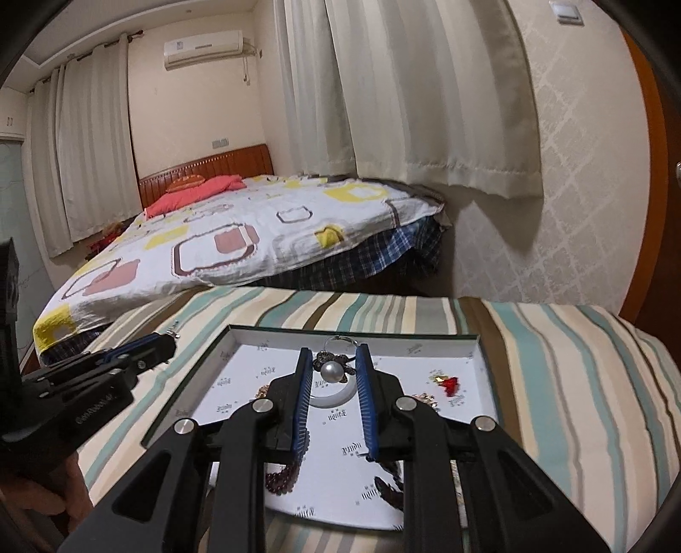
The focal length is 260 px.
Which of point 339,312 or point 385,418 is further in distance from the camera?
point 339,312

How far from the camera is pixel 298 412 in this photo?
0.252 feet

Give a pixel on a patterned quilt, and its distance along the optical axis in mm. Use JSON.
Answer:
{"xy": [255, 238], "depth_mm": 732}

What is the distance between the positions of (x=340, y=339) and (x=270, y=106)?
2572 millimetres

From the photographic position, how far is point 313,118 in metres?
1.199

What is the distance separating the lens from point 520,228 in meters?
0.628

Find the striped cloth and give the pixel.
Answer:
[575, 382]

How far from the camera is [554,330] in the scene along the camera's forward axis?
284 mm

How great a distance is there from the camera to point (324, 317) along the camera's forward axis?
1.279 feet

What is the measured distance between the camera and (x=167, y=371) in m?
0.314

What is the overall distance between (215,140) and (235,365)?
2684 mm

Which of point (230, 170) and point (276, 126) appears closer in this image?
point (276, 126)

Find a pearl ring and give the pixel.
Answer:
[330, 369]

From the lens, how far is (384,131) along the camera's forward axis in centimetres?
85.0

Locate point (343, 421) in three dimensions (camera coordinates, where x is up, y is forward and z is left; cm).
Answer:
(-13.0, 23.7, -1.1)

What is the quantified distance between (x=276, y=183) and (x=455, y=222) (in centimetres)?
130.2

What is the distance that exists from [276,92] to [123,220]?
1.886m

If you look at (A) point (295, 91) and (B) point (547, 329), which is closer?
(B) point (547, 329)

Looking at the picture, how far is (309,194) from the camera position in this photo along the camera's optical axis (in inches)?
40.39

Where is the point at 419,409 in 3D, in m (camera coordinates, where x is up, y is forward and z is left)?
(-0.036, 0.072, -0.027)
